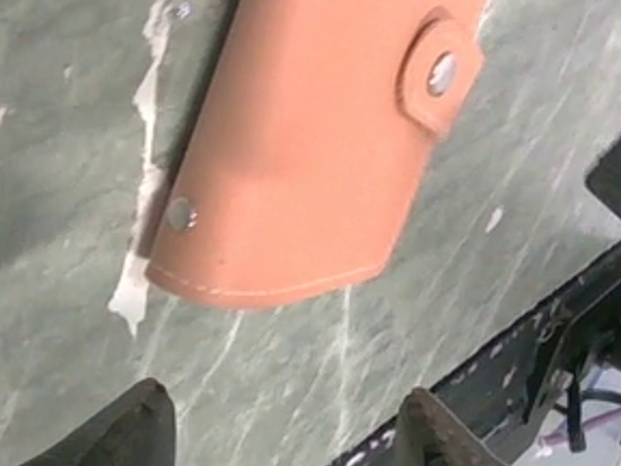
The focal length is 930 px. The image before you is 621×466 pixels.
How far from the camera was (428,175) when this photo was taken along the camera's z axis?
0.278 metres

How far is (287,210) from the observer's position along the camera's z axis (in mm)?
185

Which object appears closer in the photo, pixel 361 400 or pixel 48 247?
pixel 48 247

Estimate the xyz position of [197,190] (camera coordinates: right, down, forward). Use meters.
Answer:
(-0.021, -0.008, 0.177)

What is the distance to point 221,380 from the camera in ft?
0.781

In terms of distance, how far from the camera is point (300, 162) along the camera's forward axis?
0.599ft

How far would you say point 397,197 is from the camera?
0.219 m

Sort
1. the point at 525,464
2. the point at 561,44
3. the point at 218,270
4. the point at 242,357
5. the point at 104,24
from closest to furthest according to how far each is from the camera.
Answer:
the point at 104,24
the point at 218,270
the point at 242,357
the point at 561,44
the point at 525,464

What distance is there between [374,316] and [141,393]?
0.161m

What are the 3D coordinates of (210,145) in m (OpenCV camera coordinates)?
(-0.019, -0.016, 0.175)

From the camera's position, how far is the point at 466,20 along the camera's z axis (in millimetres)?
208

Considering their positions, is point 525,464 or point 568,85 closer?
point 568,85

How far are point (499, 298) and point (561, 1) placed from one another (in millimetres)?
131

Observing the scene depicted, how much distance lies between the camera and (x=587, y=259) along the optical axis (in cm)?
46.5

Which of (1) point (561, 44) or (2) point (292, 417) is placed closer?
(2) point (292, 417)

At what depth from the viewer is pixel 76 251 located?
17.5 centimetres

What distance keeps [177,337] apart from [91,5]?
0.285 ft

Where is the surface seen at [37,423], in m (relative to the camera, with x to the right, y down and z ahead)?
(-0.055, 0.039, 0.188)

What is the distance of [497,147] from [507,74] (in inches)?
1.13

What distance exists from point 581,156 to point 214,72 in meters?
0.244

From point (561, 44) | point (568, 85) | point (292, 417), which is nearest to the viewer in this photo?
point (292, 417)

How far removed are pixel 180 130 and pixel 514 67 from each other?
144 millimetres

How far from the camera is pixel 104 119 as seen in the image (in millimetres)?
165
